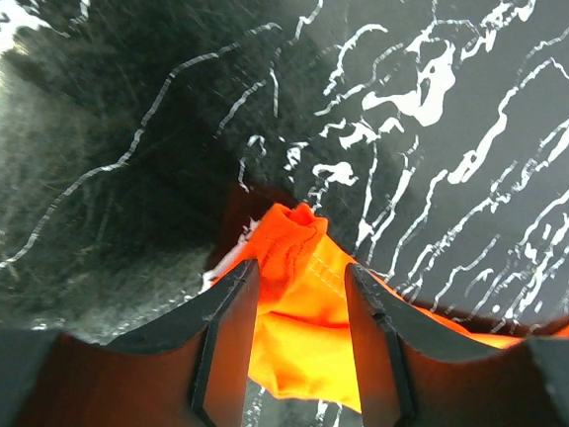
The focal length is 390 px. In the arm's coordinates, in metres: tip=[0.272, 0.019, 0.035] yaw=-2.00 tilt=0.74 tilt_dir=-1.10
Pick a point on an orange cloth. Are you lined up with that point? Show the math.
Orange cloth: pixel (301, 357)
Going straight down, the gripper lands at: (293, 268)
Gap right in the image ≈ 0.008 m
Gap up in the image ≈ -0.048 m
Image right, in the arm's axes = (cos(yaw), sin(yaw)) = (cos(-2.00), sin(-2.00)) = (-0.416, -0.909)
Image up, in the arm's axes = (-sin(yaw), cos(yaw)) = (0.909, -0.416)
Move = gap right * image right + gap up * image up = 0.008 * (-0.416, -0.909) + (-0.048) * (0.909, -0.416) = (-0.047, 0.013) m
Target = tip + move = (0.272, 0.019) + (-0.047, 0.013) = (0.225, 0.032) m
Length of the move = sqrt((-0.047)^2 + 0.013^2) = 0.049 m
Lined up (within 0.02 m)? 0.049 >= 0.02, so no
